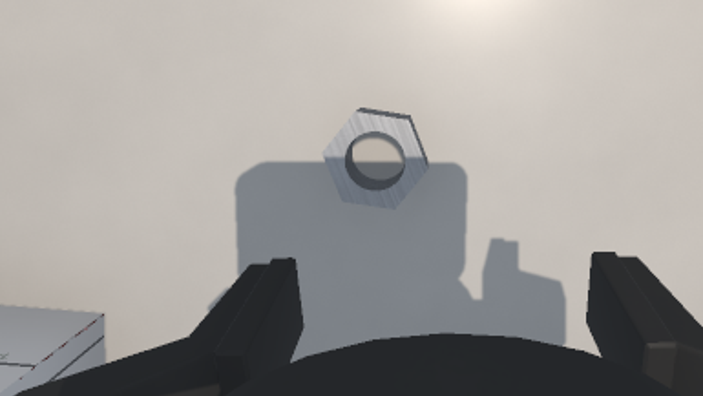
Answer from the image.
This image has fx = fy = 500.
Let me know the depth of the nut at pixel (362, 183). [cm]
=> 18.0
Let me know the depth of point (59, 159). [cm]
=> 20.8
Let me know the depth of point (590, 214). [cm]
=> 18.2
